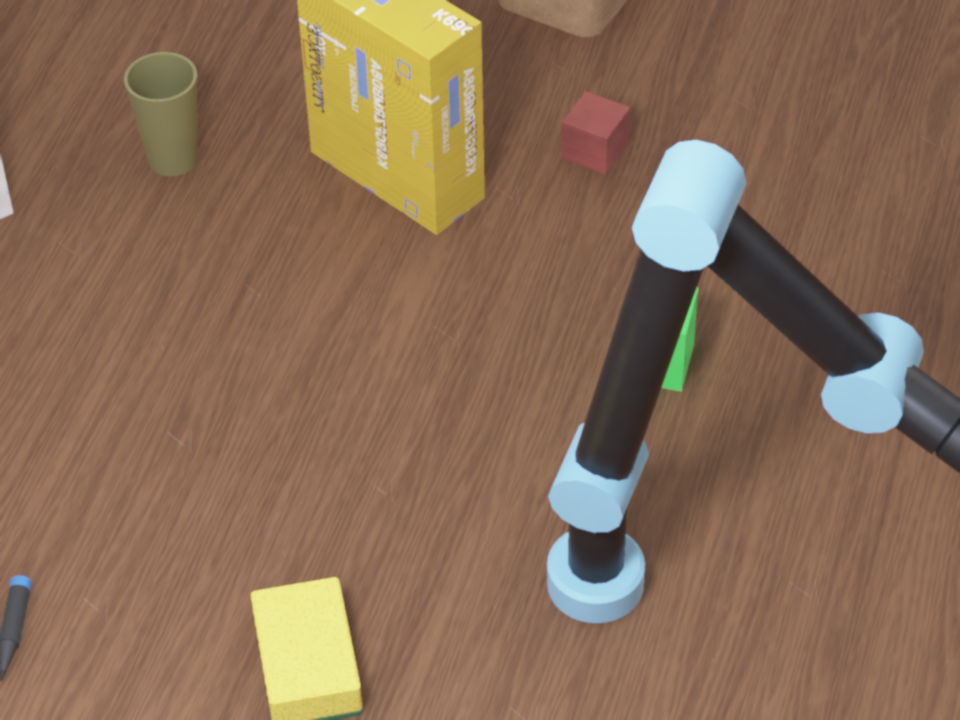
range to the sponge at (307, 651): 6.5 ft.
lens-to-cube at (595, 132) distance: 7.7 ft.
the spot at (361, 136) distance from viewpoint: 7.6 ft.
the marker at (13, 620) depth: 6.7 ft.
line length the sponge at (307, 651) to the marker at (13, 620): 0.8 ft.
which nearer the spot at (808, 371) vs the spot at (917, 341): The spot at (917, 341).
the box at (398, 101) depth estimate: 7.4 ft.
